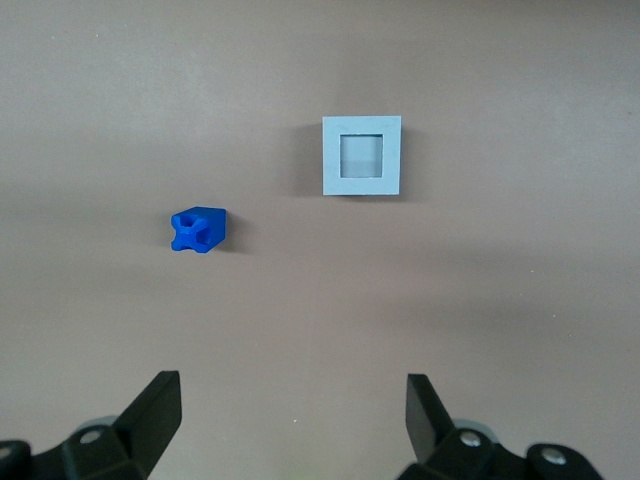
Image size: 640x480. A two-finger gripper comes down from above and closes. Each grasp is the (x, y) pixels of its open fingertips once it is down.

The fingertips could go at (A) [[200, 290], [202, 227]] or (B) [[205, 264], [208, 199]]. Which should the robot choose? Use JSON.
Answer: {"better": "B", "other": "finger_hits_object"}

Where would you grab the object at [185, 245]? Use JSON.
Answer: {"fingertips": [[178, 200], [206, 263]]}

